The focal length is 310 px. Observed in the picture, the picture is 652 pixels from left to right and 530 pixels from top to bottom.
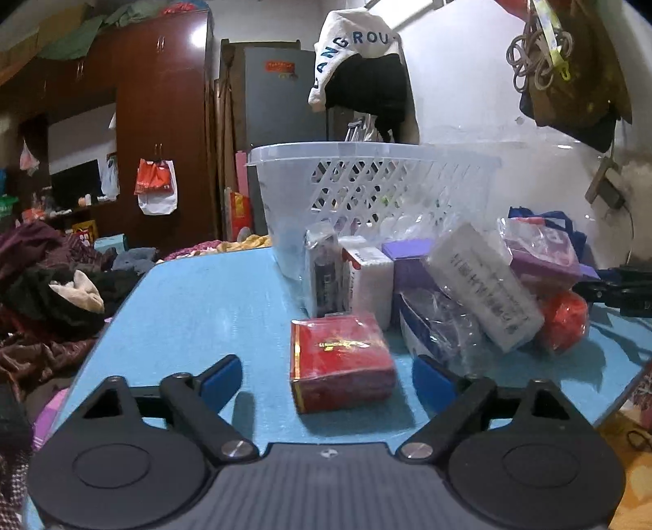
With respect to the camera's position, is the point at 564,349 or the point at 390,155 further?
the point at 390,155

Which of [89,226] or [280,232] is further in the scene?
[89,226]

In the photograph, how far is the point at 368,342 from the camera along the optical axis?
0.470ft

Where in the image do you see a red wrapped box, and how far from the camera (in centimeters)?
(341, 361), 13.2 centimeters

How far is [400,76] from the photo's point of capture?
1.29 m

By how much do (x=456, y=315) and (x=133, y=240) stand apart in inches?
103.99

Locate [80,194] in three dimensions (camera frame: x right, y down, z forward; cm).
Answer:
(-226.2, -70.6, 208.9)

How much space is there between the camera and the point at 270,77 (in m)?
2.37

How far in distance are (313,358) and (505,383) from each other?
11.3 centimetres

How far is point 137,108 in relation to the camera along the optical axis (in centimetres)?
187.0

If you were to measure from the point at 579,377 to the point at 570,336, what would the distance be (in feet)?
0.10

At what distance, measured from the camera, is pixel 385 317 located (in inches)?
7.98

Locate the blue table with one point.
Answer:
[196, 310]

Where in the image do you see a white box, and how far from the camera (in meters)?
(486, 286), 0.150 meters

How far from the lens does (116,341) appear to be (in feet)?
0.65

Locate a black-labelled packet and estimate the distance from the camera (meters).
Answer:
(324,269), 0.205 meters

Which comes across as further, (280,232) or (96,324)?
(96,324)

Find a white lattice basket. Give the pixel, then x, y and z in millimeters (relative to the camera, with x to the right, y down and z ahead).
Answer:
(367,179), at (37, -77, 268)

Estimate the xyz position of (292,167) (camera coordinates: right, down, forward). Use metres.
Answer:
(-0.028, -0.083, 0.249)

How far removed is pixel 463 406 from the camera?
7.4 cm

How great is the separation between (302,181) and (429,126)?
124.1 cm

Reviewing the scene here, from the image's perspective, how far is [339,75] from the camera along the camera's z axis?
121.0cm
